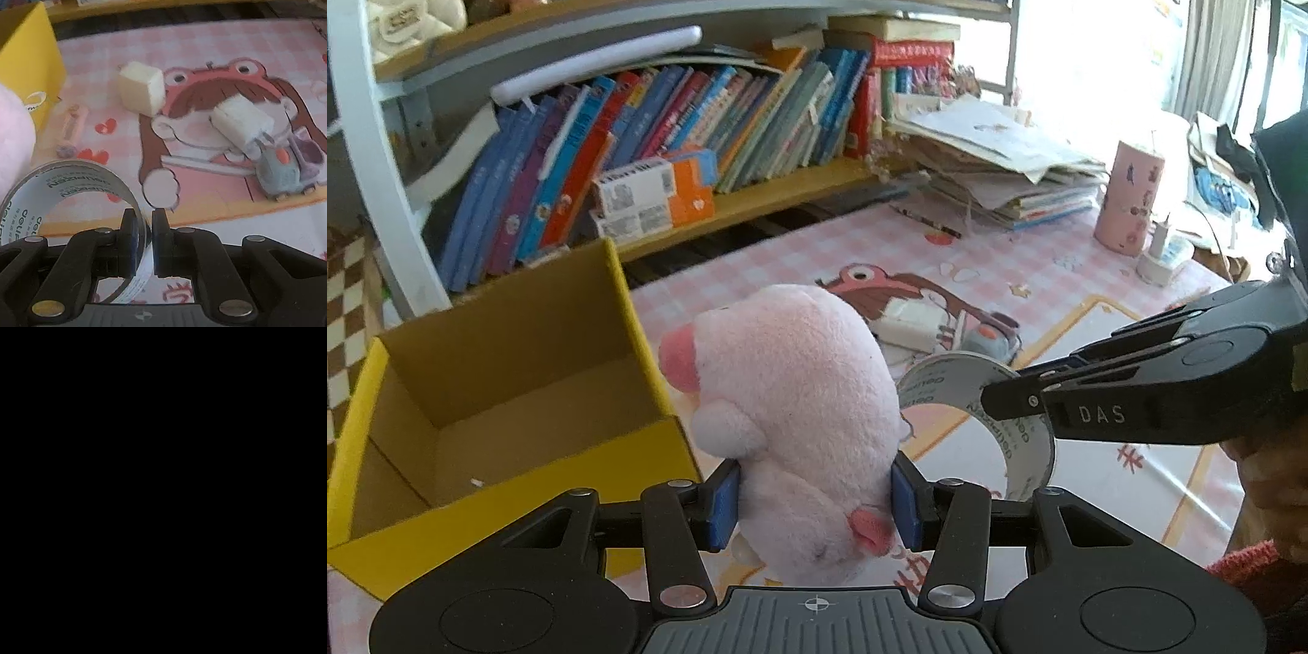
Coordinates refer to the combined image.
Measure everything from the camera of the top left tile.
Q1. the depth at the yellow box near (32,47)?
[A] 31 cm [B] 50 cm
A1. [A]

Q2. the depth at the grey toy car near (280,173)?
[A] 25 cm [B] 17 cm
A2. [A]

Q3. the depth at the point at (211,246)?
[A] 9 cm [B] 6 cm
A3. [A]

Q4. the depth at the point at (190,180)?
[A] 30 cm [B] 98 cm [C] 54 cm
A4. [A]

